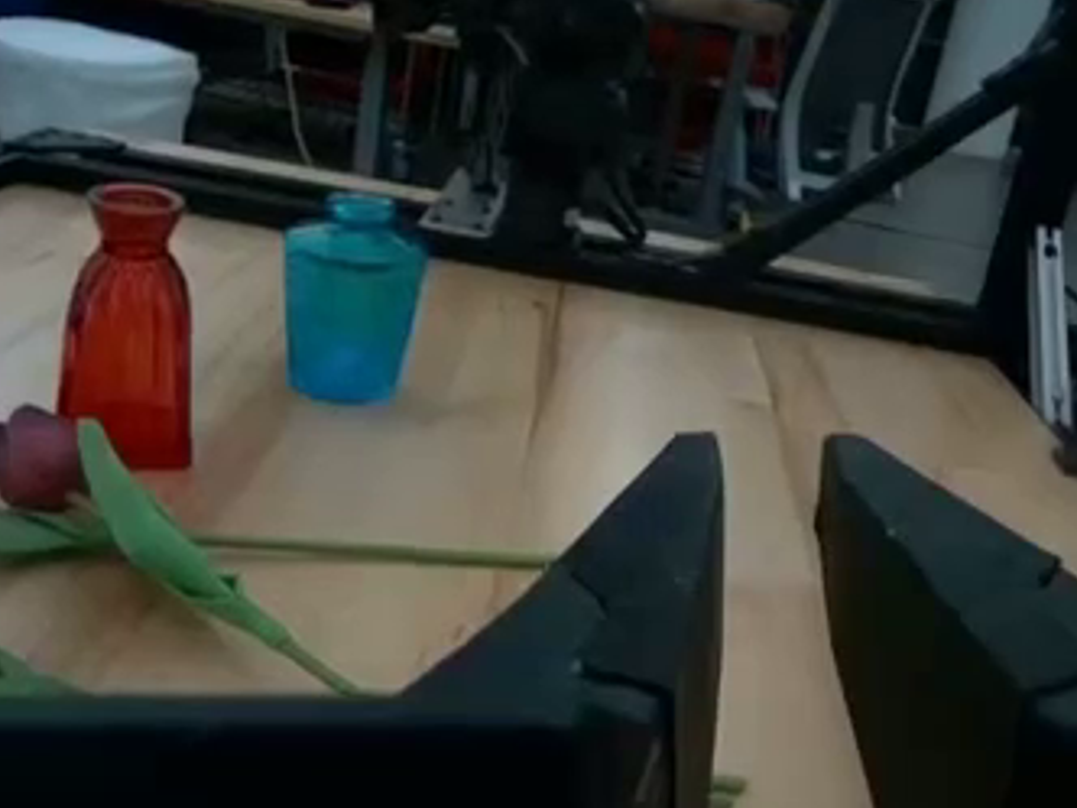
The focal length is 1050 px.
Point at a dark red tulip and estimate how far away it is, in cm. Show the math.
Position in the image: (37, 468)
Opposite edges: (24, 406), (44, 511)
Span in the image = √((44 − 24)² + (511 − 406)²) = 107 px
Physical span ≈ 4.1 cm
Depth = focal length × physical span ÷ span in the image = 1050 × 4.1 ÷ 107 = 40.2 cm
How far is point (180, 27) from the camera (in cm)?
270.3
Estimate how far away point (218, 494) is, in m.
0.428
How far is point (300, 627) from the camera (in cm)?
36.3
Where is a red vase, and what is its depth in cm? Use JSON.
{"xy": [131, 306], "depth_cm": 41.8}
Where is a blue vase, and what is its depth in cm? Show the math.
Position in the image: (355, 261)
Opposite edges: (356, 196), (356, 404)
Span in the image = 404 − 196 = 208 px
Physical span ≈ 10.4 cm
Depth = focal length × physical span ÷ span in the image = 1050 × 10.4 ÷ 208 = 52.5 cm
